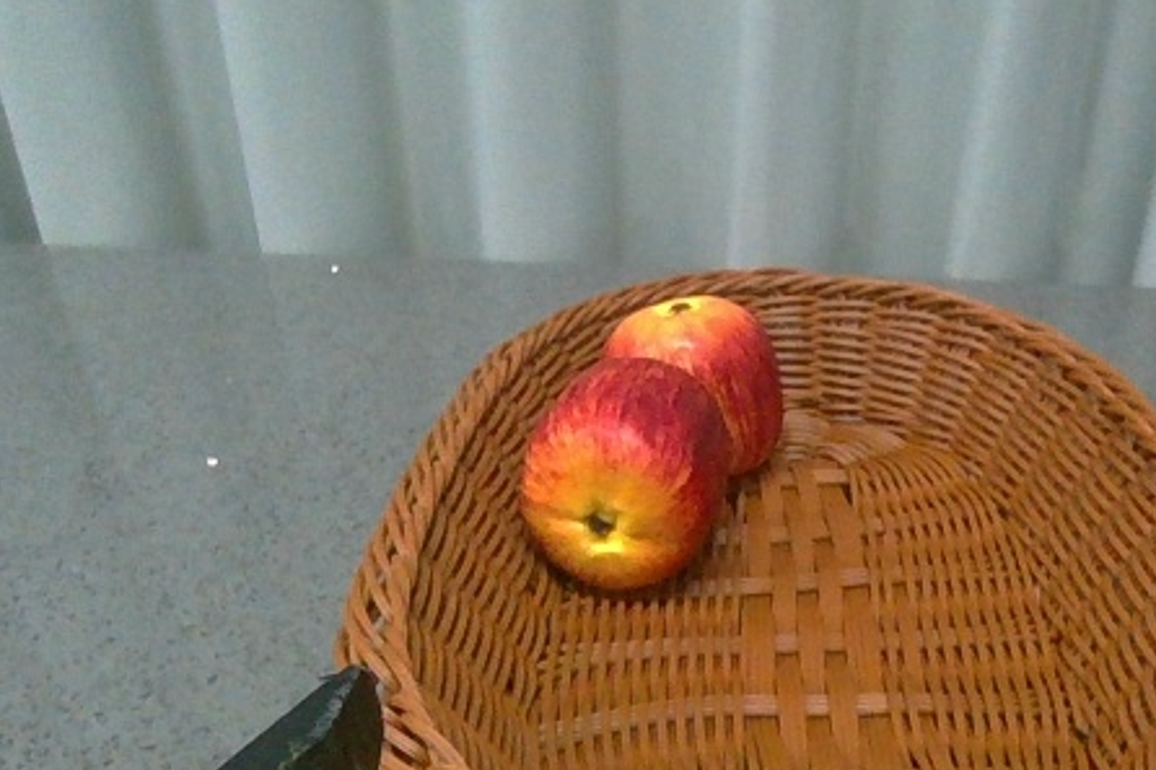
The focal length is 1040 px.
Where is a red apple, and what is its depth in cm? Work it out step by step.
Location: (714, 335)
Endpoints: (650, 306), (782, 430)
Span in the image = √((782 − 650)² + (430 − 306)²) = 181 px
Real span ≈ 6.8 cm
Distance = focal length × real span / span in the image = 1040 × 6.8 / 181 = 39.1 cm
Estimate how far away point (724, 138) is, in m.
0.64
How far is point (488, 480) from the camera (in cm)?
33.6
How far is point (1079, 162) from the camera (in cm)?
65.7
